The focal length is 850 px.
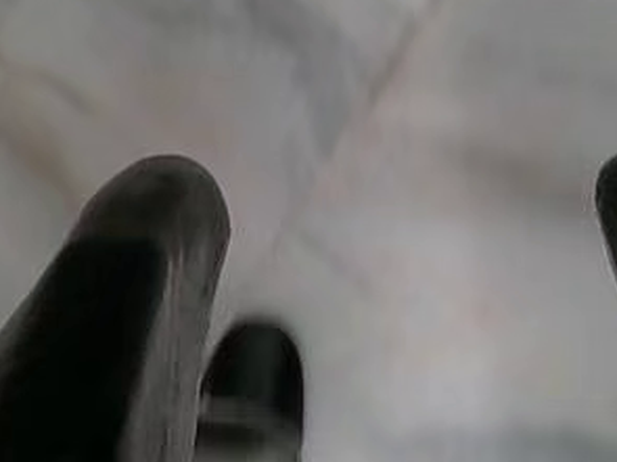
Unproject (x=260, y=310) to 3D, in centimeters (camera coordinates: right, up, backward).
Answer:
(-3.7, -5.9, -65.5)

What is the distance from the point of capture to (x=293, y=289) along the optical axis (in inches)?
25.74

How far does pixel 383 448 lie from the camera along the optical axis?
25.95 inches

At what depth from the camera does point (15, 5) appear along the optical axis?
64.5cm

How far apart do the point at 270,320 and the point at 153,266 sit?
58.4cm

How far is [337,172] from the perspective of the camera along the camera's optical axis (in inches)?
25.57

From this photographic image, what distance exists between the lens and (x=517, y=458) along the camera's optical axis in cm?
65.9

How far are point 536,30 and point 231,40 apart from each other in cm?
23.5

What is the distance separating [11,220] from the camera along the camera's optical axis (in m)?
0.653

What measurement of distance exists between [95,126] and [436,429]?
349 millimetres

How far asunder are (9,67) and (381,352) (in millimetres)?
363

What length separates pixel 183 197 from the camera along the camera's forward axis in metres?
0.089

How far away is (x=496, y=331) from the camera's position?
65.4 centimetres

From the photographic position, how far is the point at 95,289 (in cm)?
6.9

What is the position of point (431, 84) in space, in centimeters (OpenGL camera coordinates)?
(9.5, 11.3, -64.6)

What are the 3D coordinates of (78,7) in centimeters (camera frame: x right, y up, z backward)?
(-18.1, 17.6, -64.5)

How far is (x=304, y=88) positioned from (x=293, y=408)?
239mm

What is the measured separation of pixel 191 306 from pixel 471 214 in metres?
0.583
